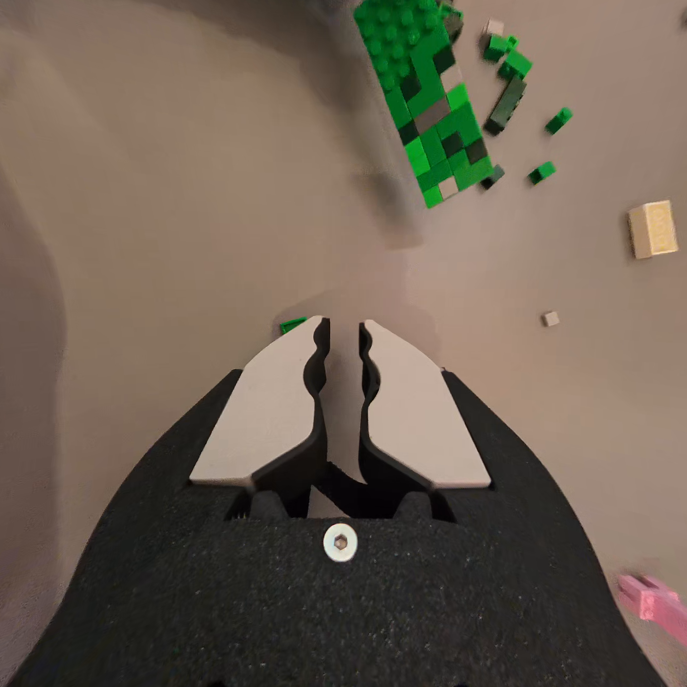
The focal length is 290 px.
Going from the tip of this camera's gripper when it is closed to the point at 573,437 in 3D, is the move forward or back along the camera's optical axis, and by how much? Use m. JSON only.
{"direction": "forward", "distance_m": 0.042}

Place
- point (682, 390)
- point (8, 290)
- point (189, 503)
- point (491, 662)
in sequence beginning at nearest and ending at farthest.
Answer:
point (491, 662) < point (189, 503) < point (8, 290) < point (682, 390)

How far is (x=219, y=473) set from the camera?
2.51 inches

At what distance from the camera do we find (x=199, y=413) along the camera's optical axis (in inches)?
3.08

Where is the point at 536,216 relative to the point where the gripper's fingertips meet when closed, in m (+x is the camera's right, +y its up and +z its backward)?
(0.124, 0.072, -0.042)

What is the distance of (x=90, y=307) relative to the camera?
0.163 meters

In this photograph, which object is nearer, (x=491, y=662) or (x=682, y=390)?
(x=491, y=662)

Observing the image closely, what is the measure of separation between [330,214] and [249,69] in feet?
0.320

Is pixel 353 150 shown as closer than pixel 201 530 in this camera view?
No

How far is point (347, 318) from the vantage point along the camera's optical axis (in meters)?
0.175

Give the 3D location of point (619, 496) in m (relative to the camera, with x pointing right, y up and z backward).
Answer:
(0.179, -0.099, -0.187)

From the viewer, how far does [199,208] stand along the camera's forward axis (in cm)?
16.9

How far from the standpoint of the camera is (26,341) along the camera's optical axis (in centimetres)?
16.0

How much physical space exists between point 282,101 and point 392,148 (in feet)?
0.236

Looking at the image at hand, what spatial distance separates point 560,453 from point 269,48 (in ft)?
1.010

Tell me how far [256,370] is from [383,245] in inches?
4.75

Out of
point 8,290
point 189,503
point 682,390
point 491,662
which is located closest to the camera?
point 491,662

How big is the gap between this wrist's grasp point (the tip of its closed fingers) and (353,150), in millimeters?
114

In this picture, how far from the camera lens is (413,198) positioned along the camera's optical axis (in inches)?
7.06

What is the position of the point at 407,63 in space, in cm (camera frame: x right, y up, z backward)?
(2.9, 12.9, -13.3)

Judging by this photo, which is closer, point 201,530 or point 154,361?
point 201,530

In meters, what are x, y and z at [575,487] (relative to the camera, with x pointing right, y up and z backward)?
(0.148, -0.092, -0.184)

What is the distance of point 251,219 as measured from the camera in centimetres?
17.1

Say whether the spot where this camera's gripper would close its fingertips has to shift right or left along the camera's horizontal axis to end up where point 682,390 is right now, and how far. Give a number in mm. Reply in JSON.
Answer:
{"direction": "right", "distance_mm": 225}

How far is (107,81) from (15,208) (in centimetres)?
8.9

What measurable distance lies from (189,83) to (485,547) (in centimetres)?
25.0

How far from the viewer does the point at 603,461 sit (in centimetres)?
18.6
